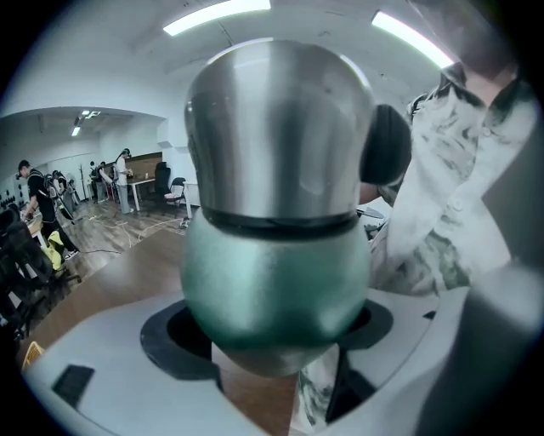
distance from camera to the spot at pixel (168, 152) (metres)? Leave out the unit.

2.469

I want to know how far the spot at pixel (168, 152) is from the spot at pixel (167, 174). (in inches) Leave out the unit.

22.1

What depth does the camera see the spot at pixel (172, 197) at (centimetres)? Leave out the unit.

244.7

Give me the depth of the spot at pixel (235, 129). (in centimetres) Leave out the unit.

5.2

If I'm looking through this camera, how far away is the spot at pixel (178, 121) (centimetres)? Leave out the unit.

212.9

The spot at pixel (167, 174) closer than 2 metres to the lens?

Nope.

